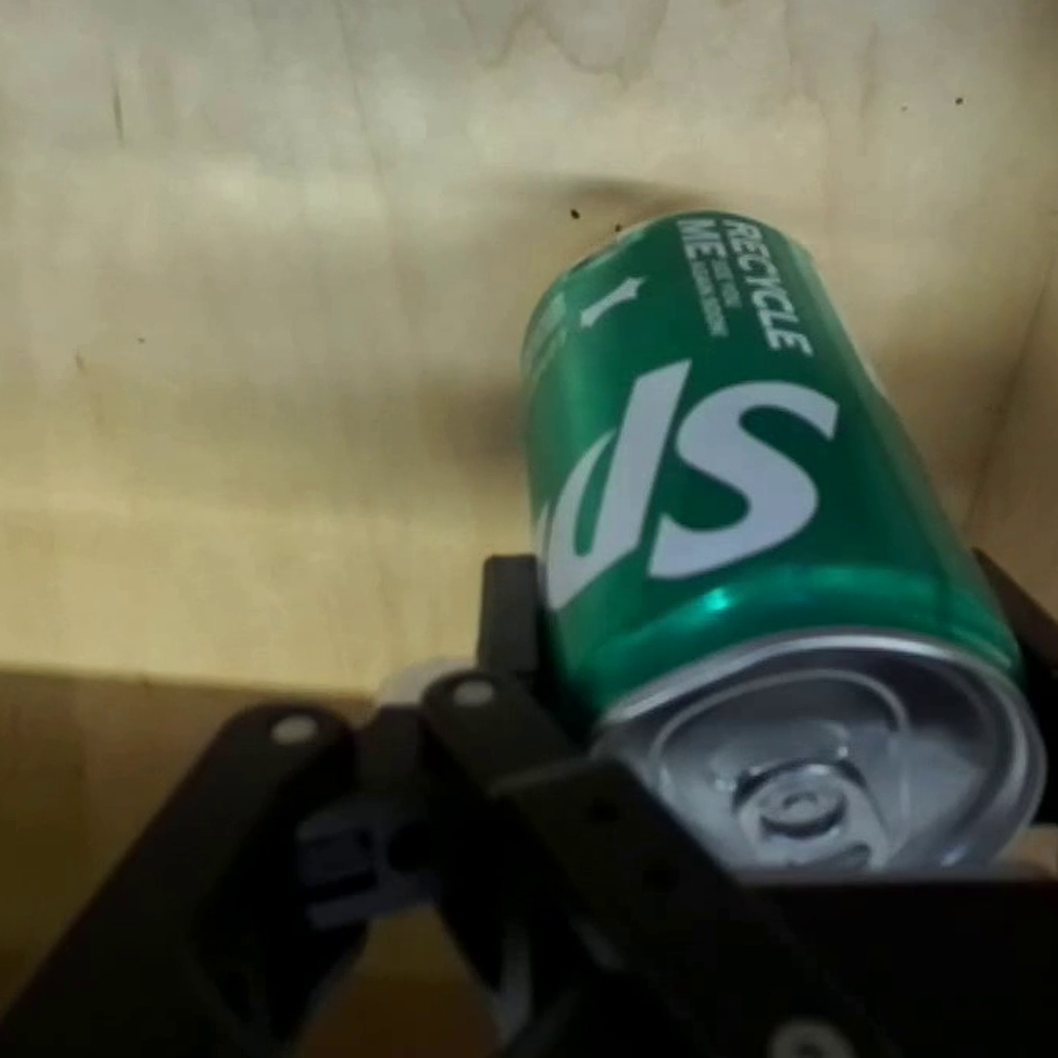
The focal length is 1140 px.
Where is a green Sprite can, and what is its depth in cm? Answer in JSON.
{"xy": [784, 645], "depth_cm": 12.2}
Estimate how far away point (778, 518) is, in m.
0.132
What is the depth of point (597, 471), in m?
0.150
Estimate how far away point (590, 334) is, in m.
0.174
